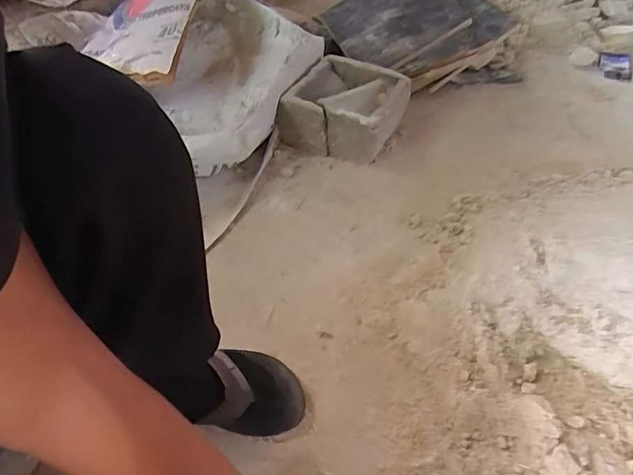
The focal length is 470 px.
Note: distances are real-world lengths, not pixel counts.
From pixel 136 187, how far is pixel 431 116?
0.806 m

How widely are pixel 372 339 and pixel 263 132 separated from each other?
0.391 metres

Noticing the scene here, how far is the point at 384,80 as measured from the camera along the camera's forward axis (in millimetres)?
908

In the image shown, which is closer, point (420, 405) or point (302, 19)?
point (420, 405)

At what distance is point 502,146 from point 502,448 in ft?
2.051

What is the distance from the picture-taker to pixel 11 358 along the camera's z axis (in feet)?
0.721

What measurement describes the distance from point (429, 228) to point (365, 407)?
32.6cm

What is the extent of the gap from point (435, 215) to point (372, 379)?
0.324 m

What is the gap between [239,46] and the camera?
3.077 feet

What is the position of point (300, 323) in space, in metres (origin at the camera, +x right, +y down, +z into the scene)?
(-0.023, 0.127, 0.684)

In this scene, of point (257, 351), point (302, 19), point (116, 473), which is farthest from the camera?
point (302, 19)

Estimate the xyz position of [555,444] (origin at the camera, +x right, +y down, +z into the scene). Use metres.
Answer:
(0.285, 0.247, 0.557)

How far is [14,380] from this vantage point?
8.86 inches

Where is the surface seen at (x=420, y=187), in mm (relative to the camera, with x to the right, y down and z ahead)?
(186, -89, 837)

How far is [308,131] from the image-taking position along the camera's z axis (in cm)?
86.2

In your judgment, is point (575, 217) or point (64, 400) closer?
point (64, 400)

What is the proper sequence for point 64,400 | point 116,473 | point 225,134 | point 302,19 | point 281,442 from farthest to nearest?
point 302,19 → point 225,134 → point 281,442 → point 116,473 → point 64,400

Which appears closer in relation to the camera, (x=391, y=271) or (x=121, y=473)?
(x=121, y=473)

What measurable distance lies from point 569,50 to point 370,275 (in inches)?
35.33

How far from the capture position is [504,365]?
2.092 ft

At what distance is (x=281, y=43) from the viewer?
2.888ft

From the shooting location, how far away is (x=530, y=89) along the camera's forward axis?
1.052m

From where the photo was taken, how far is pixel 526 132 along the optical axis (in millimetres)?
994
